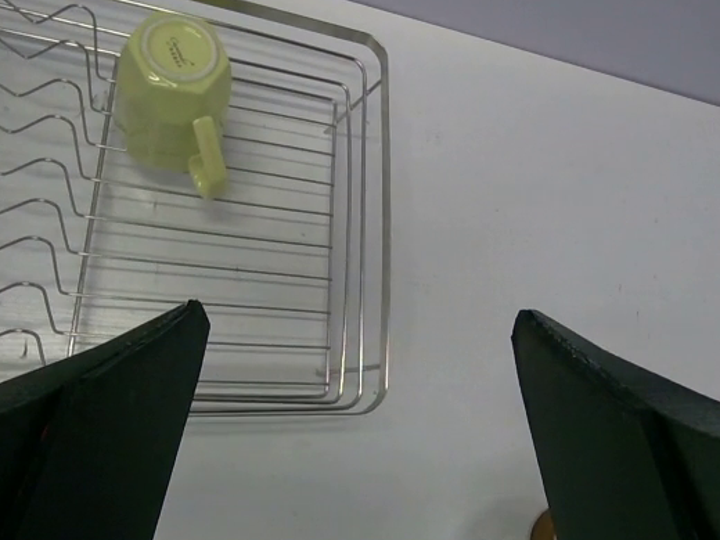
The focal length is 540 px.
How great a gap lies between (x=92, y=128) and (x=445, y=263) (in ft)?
1.127

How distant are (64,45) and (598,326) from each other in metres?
0.597

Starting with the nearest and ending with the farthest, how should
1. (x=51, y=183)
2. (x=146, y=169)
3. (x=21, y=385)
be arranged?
(x=21, y=385), (x=51, y=183), (x=146, y=169)

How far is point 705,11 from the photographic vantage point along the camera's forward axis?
595 millimetres

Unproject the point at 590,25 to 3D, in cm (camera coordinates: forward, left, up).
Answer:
(61.9, -27.3, 28.9)

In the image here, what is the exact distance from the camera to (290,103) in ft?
1.730

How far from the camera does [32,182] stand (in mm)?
432

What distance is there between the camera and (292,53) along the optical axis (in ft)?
1.775

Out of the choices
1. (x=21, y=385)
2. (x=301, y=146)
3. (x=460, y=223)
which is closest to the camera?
(x=21, y=385)

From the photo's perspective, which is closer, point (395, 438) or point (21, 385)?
point (21, 385)

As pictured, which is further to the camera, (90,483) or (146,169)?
(146,169)

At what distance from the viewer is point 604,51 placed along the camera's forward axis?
2.187ft

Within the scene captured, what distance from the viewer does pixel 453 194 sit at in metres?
0.571

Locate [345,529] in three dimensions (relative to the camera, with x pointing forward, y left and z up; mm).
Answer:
(453, 12, -215)

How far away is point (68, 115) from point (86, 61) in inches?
2.07

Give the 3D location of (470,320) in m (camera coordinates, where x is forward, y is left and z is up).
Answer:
(0.541, -0.111, -0.050)

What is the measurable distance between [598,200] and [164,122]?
505mm

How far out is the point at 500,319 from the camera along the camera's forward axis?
555 mm

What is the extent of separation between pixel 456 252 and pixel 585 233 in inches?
7.11

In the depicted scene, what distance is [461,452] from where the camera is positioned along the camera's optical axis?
50.5 centimetres

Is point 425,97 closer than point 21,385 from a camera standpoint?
No

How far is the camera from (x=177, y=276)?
0.454 metres

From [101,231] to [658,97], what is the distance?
722 millimetres
